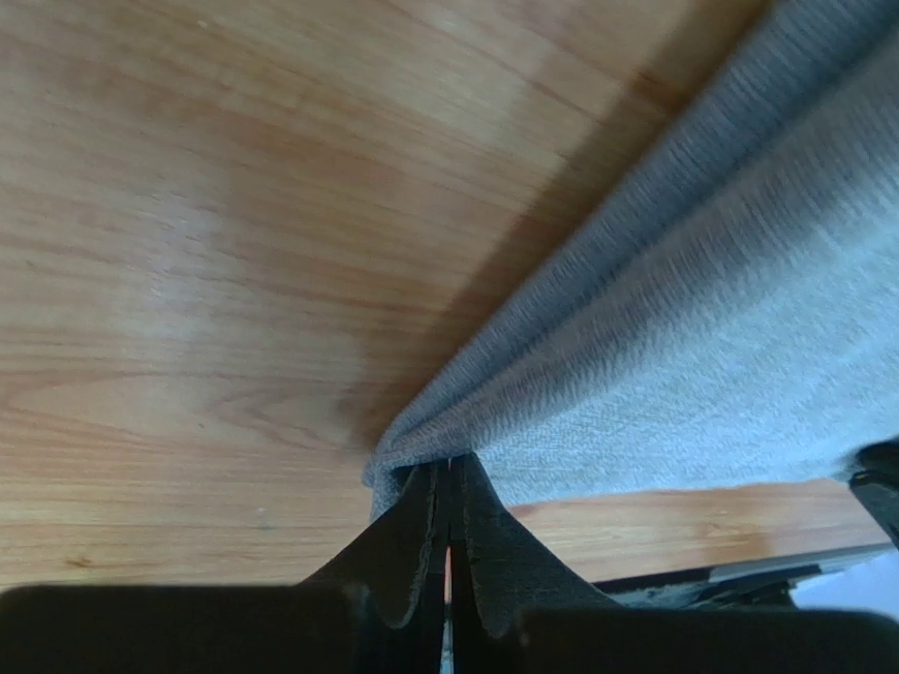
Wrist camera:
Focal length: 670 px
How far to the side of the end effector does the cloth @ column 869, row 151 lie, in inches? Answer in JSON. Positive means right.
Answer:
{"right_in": 2.3}
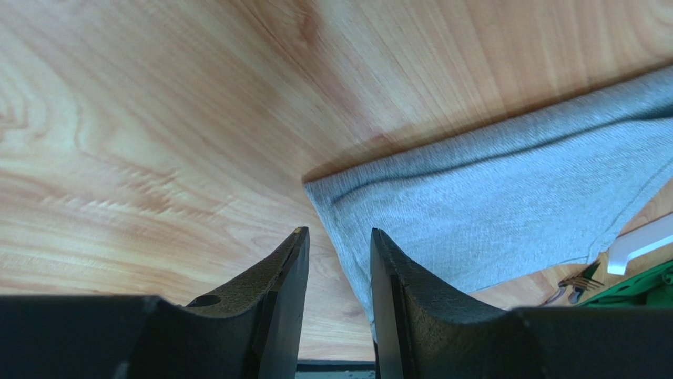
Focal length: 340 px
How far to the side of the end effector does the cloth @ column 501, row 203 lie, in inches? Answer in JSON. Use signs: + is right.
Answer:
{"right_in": 3.7}
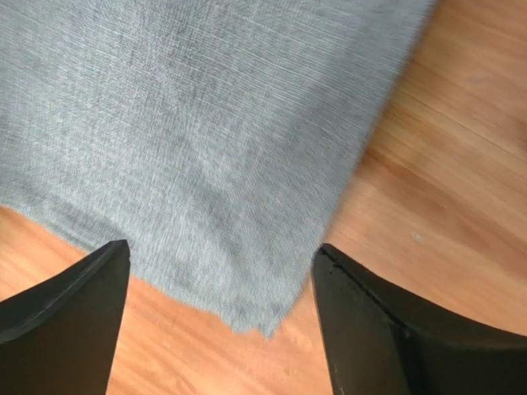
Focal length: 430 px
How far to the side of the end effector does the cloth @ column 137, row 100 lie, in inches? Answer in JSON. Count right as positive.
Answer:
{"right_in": -1.5}
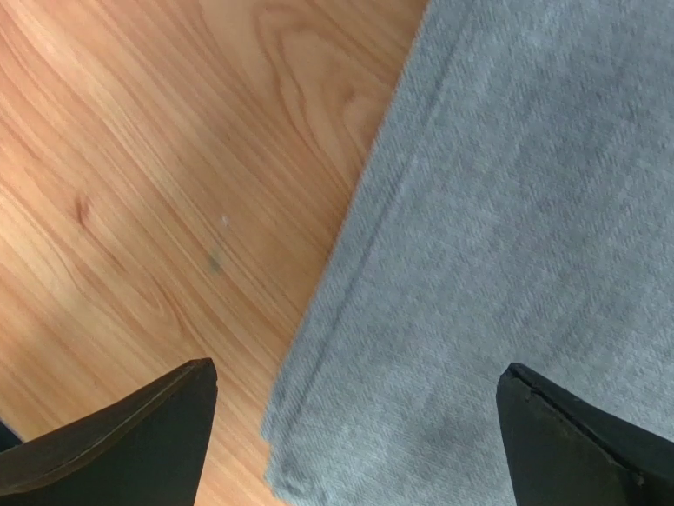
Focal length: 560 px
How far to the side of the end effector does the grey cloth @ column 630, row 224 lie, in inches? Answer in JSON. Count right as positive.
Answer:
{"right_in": 2.7}
